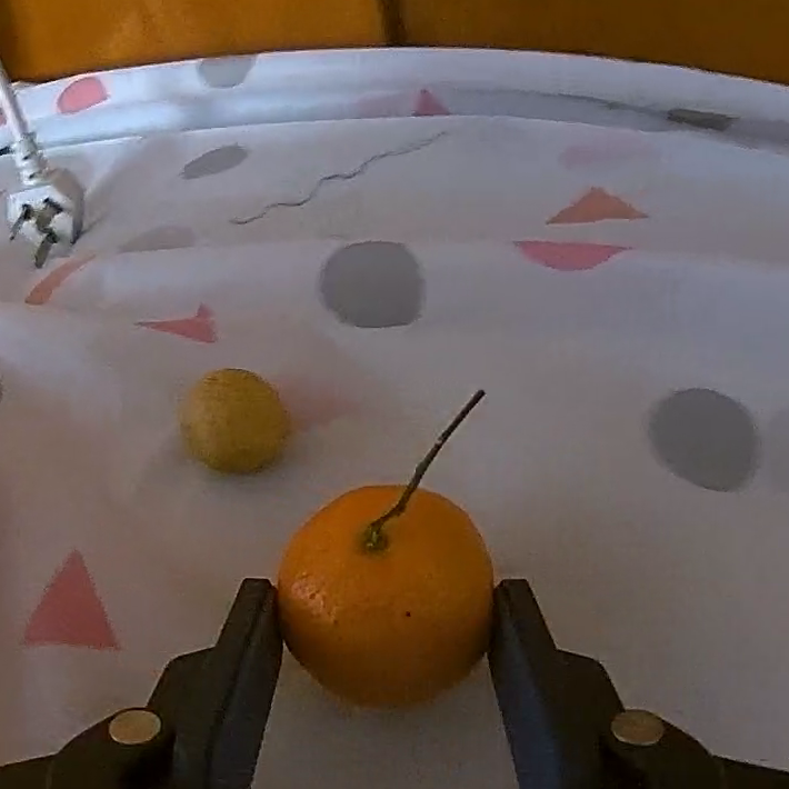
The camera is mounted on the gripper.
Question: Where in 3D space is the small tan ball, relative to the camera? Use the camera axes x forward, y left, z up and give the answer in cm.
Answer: (15.8, 3.5, -0.1)

